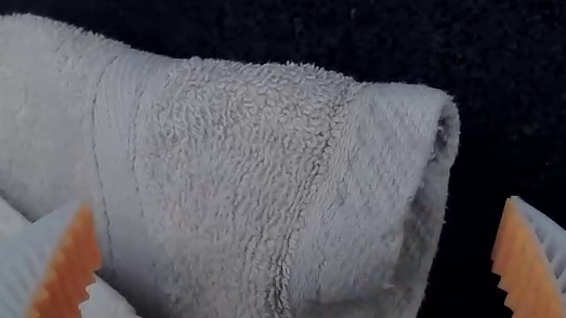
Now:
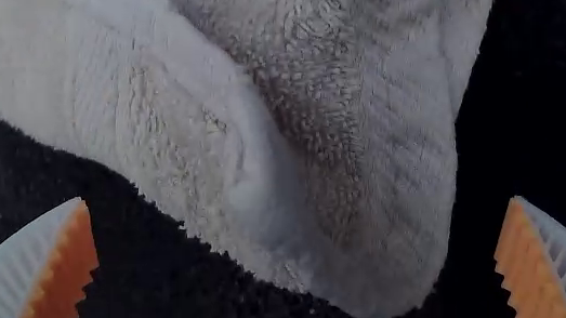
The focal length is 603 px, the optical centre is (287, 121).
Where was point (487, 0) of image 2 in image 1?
[417, 300]
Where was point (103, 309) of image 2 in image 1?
out of view
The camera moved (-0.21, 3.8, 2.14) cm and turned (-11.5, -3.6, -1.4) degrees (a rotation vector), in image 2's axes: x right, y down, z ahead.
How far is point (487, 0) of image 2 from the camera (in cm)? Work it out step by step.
Same point in image 1: (417, 300)
Lens distortion: too large to triangulate
Depth by eye: about 10.4 cm
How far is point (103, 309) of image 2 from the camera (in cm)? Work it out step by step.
Same point in image 1: out of view, so can't triangulate
Depth by eye: about 18.3 cm
